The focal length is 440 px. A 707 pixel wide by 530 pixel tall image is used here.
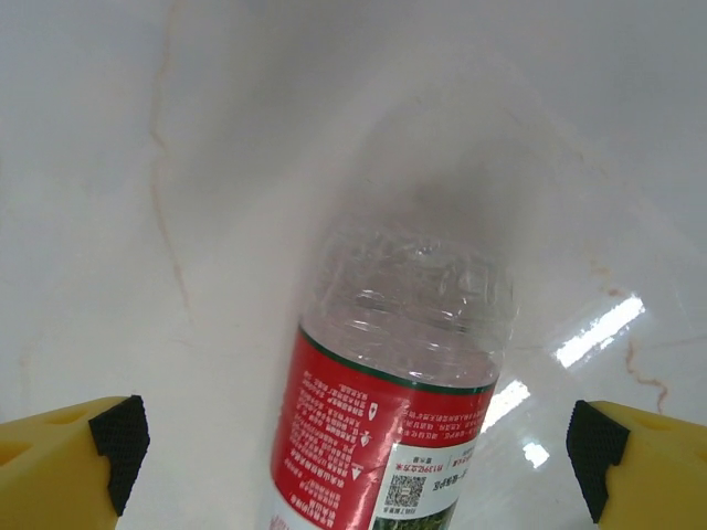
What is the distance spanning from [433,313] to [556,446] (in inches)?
2.79

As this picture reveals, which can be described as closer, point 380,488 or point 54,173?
point 380,488

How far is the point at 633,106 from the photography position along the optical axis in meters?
0.144

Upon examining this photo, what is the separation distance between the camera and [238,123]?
174 mm

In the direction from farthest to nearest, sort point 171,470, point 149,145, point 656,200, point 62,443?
point 171,470, point 149,145, point 656,200, point 62,443

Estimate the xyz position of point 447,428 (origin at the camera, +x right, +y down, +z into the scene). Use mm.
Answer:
(28, 48, 127)

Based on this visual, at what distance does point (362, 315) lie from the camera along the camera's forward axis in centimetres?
16.9

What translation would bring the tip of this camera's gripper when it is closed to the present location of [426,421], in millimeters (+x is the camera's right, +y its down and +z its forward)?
(20, 11, 31)

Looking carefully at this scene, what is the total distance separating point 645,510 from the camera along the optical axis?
7.2 cm

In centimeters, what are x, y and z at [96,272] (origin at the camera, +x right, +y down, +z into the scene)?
(-11.8, 0.3, 20.0)

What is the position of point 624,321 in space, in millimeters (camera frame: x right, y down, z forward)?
(98, 20, 155)

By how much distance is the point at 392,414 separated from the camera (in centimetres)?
12.4

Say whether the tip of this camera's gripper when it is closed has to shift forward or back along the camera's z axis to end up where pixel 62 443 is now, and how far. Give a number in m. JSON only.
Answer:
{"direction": "back", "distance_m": 0.024}

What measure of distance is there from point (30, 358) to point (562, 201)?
0.837ft

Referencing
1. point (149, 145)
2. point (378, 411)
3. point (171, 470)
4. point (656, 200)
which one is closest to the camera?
point (378, 411)

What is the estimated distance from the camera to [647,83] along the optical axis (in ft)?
0.465

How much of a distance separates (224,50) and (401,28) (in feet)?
0.230

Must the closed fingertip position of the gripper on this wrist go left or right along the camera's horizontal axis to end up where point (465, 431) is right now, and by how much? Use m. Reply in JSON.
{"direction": "right", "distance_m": 0.033}

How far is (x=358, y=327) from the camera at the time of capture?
16.2 cm

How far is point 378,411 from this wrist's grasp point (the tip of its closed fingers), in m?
0.033

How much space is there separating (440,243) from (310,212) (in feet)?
0.171

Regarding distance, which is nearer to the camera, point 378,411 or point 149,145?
point 378,411

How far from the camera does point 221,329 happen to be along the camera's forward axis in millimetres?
190

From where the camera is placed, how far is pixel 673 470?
65 mm

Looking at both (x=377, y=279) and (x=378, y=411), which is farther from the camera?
(x=377, y=279)

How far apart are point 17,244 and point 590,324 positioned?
0.256m

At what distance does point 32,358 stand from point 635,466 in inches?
9.99
